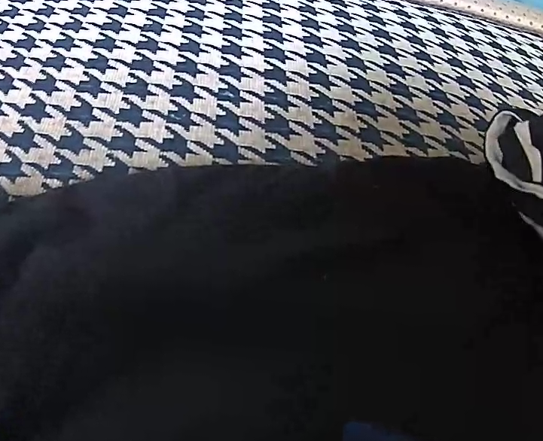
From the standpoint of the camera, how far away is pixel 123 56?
304mm

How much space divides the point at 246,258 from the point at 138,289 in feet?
0.133

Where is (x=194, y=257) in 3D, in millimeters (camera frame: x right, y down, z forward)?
(-27, 13, 198)

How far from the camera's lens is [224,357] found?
6.85 inches

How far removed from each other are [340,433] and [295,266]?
64 mm

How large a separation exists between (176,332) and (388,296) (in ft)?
0.254

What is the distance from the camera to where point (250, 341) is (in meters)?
0.179

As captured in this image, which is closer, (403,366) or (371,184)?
(403,366)

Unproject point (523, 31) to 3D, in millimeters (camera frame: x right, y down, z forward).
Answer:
(230, -171, 448)

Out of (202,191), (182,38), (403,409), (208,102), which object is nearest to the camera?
(403,409)

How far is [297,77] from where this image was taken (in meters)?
0.311

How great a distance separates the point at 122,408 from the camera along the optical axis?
0.516 ft

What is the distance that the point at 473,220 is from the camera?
231 millimetres

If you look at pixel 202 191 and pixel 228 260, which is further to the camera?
pixel 202 191

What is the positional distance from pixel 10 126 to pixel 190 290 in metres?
0.140

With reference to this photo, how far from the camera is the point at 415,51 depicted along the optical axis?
35.7 cm

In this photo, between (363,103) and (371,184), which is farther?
(363,103)

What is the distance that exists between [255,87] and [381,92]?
7.3 centimetres

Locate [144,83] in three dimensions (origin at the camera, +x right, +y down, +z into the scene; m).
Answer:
(-0.065, -0.075, 0.290)

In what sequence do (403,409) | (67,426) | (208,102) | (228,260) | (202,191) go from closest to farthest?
(67,426) < (403,409) < (228,260) < (202,191) < (208,102)

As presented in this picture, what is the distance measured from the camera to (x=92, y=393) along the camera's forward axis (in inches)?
6.23

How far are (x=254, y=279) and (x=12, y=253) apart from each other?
8.6cm

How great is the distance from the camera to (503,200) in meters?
0.239
